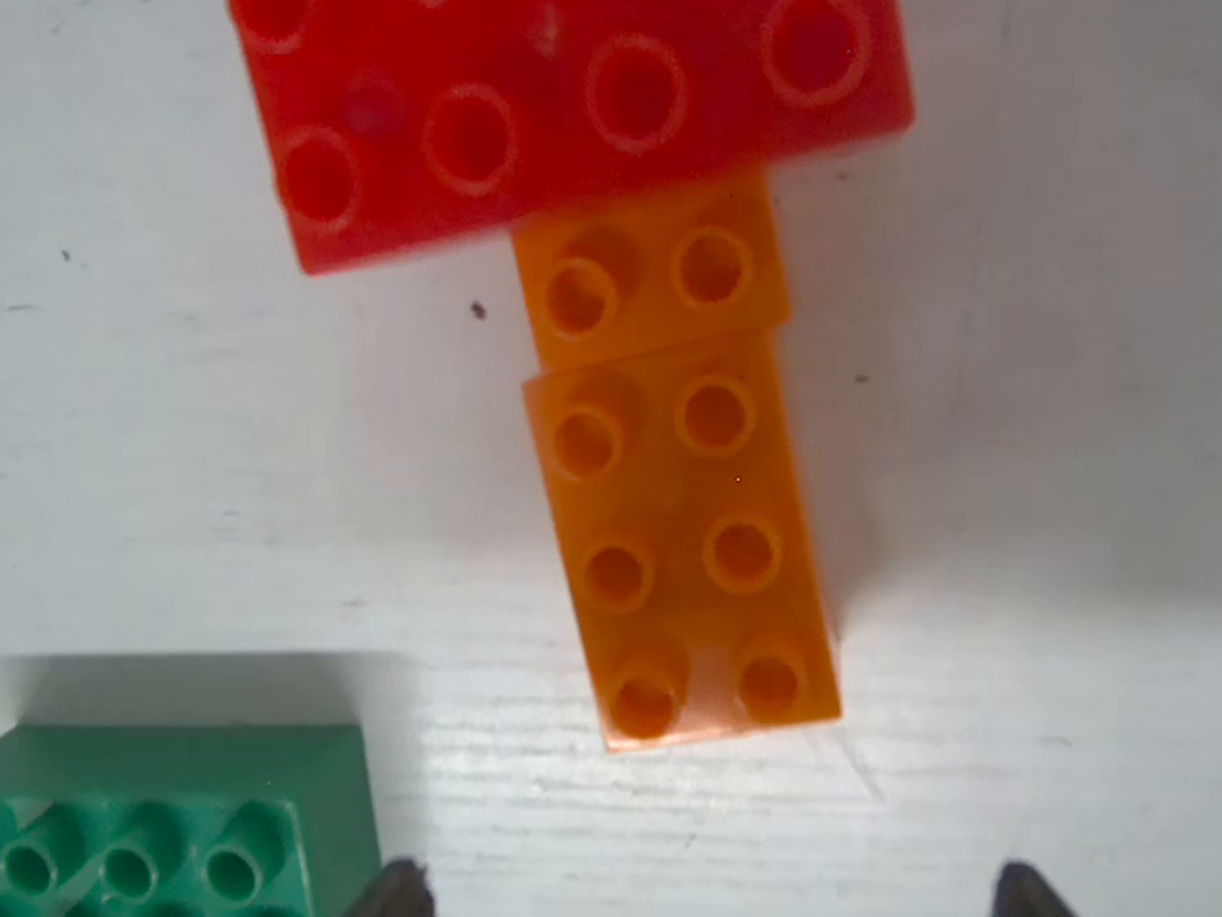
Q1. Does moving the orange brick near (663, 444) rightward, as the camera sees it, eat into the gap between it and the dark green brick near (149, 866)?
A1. No

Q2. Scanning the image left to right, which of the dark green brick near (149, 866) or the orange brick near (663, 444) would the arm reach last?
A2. The orange brick

